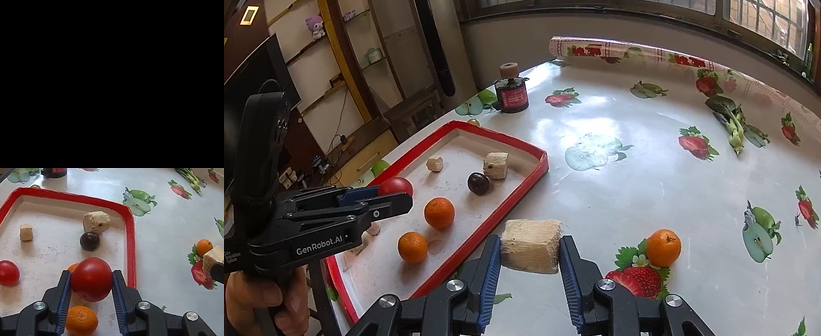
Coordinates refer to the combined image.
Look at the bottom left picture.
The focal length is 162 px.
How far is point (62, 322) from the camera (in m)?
0.075
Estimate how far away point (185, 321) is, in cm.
6.3
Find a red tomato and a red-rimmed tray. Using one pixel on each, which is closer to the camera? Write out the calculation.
Red tomato: at (91, 279), depth ≈ 10.6 cm
Red-rimmed tray: at (129, 244), depth ≈ 22.9 cm
Comparison: 10.6 < 22.9
Closer to the camera: red tomato
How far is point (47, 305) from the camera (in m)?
0.078
